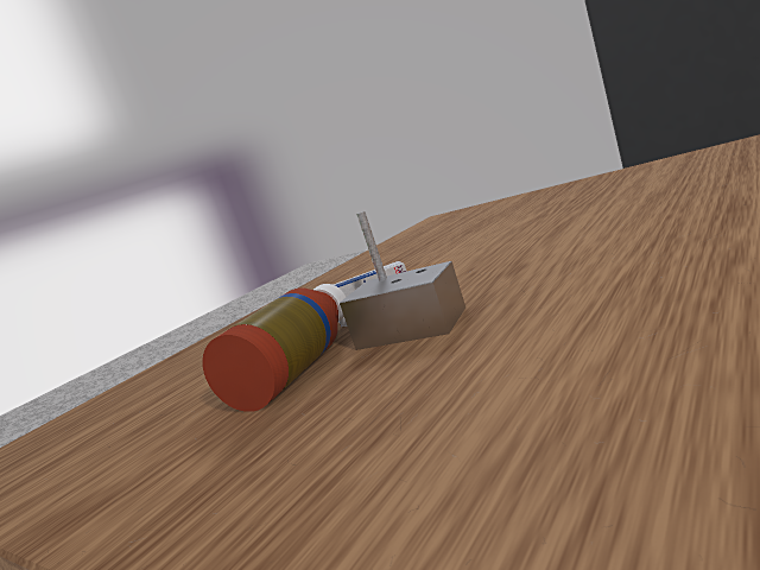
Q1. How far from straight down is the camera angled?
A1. 78°

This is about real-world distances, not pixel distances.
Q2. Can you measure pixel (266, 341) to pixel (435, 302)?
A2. 0.10 meters

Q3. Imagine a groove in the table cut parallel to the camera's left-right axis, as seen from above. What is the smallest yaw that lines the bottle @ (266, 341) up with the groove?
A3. 68°

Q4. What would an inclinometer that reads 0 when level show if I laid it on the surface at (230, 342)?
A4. 90°

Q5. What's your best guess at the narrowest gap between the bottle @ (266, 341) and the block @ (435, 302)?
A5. 0.01 meters

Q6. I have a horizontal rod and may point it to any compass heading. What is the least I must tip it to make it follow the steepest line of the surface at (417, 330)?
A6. 90°

